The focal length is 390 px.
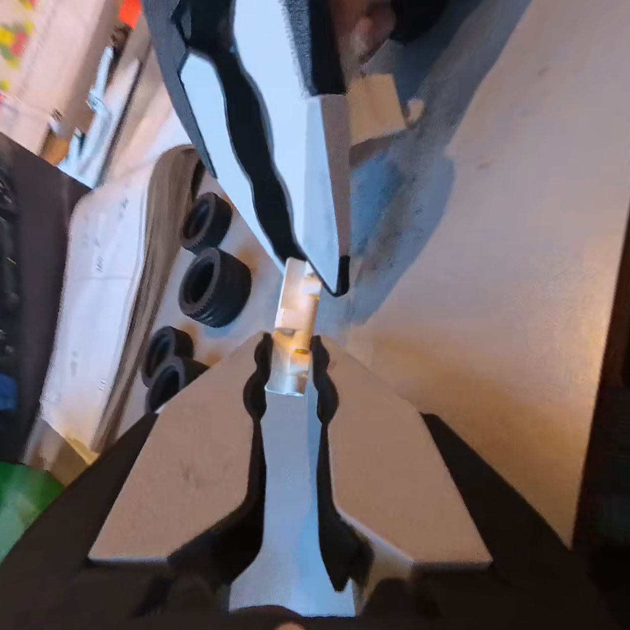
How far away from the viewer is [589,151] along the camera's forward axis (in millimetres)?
137

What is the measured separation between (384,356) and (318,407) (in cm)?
5.3

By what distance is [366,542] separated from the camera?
62 mm

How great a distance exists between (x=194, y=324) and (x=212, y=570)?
210 mm

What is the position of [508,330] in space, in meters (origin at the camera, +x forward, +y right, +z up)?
(0.128, 0.060, -0.007)

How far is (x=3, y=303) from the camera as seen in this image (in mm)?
405

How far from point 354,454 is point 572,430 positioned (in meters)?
0.066

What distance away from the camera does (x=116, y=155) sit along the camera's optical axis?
22.12 inches

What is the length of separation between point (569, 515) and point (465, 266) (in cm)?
8.5

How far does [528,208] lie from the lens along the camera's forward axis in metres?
0.142

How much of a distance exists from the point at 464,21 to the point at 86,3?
58.1cm

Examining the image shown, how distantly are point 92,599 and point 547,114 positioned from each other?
7.32 inches

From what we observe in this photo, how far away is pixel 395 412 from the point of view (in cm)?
9.3

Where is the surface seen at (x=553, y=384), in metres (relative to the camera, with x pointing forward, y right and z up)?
(0.114, 0.067, -0.021)

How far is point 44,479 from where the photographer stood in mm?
306

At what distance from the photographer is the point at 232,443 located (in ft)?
0.269

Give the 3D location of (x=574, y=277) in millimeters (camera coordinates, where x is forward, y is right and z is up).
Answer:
(123, 76, 9)

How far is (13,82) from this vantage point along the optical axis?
50.9cm
